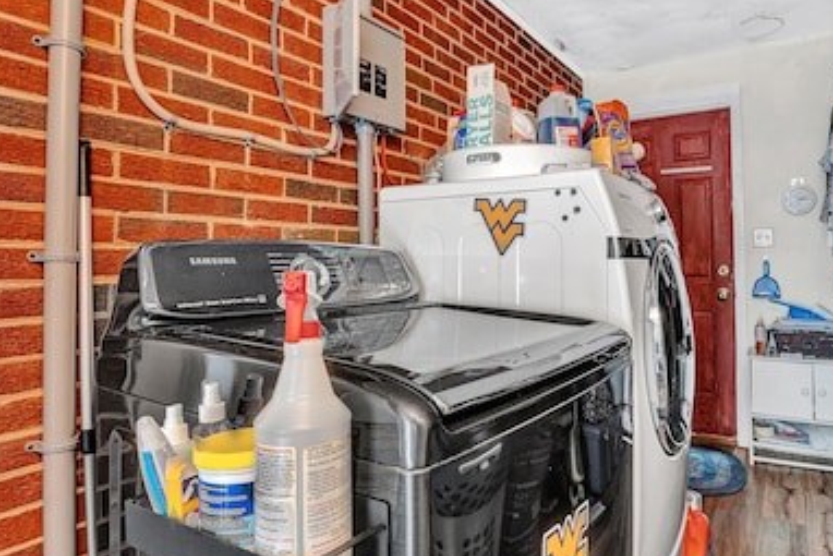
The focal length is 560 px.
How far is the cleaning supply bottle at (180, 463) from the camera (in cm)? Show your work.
Endpoints: (177, 404), (185, 523)
Physical span ≈ 15.3 cm
Apparent span = sqrt((185 - 177)^2 + (523 - 404)^2) = 119 px
Depth = focal length * physical span / apparent span = 560 * 15.3 / 119 = 72.0 cm
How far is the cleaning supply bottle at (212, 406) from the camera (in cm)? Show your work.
Endpoints: (208, 380), (208, 436)
Physical span ≈ 7.6 cm
Apparent span = 436 - 380 = 56 px
Depth = focal length * physical span / apparent span = 560 * 7.6 / 56 = 76.0 cm
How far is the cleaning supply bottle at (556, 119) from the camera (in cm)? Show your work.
Endpoints: (559, 85), (559, 145)
Physical span ≈ 21.7 cm
Apparent span = 145 - 85 = 60 px
Depth = focal length * physical span / apparent span = 560 * 21.7 / 60 = 202.5 cm
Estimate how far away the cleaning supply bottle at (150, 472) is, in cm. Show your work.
Endpoints: (148, 415), (163, 516)
Physical span ≈ 13.9 cm
Apparent span = sqrt((163 - 148)^2 + (516 - 415)^2) = 102 px
Depth = focal length * physical span / apparent span = 560 * 13.9 / 102 = 76.3 cm
